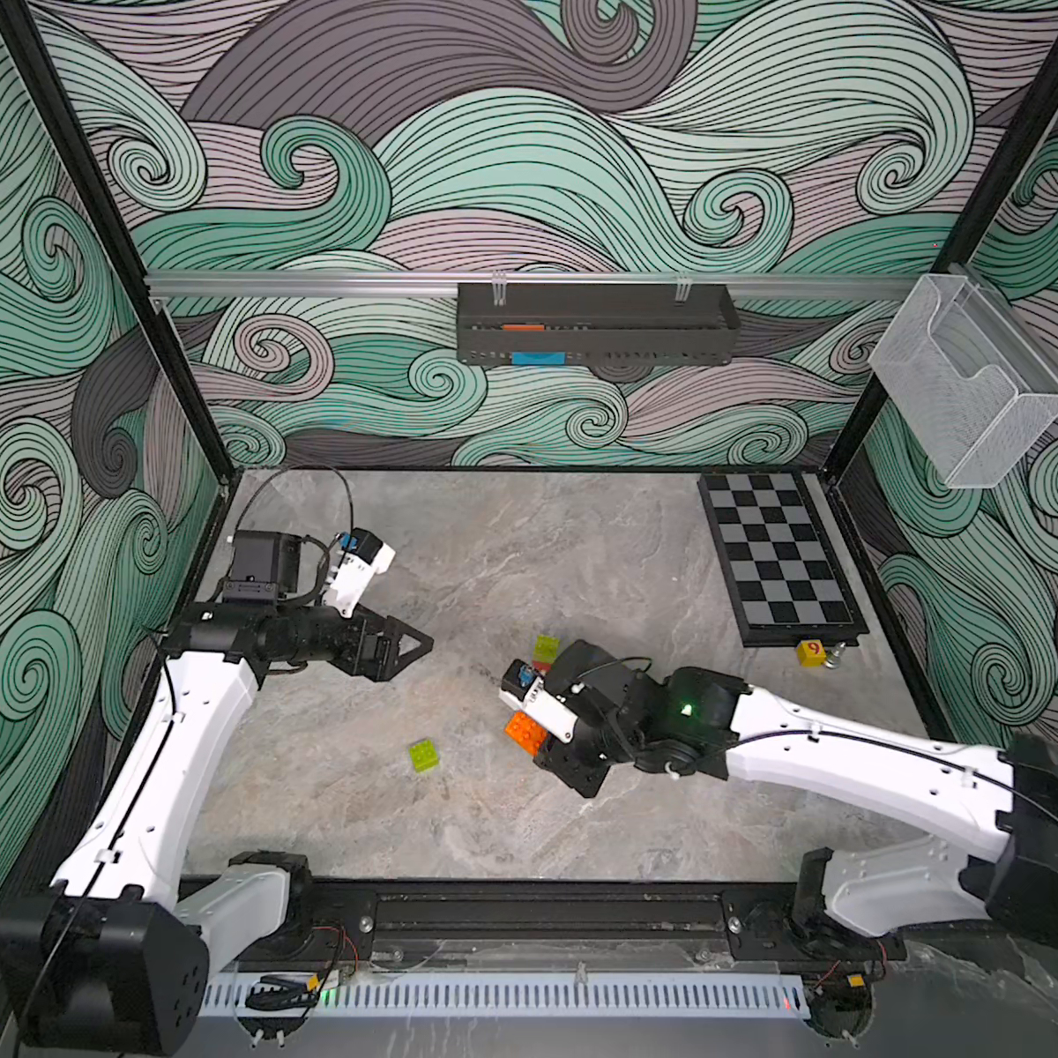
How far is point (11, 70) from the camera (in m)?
0.740
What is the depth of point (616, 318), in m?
0.970
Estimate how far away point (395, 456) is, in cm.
124.1
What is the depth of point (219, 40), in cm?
76.0
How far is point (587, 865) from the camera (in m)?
0.796
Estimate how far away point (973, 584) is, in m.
0.923
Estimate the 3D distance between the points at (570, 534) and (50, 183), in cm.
88.8
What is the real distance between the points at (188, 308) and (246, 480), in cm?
33.1
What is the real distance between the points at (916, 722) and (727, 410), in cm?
58.6
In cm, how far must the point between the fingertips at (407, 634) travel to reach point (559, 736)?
21.6
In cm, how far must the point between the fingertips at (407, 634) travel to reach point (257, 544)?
22.6
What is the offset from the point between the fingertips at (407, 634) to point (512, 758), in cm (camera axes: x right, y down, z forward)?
12.6, 19.3, 12.5
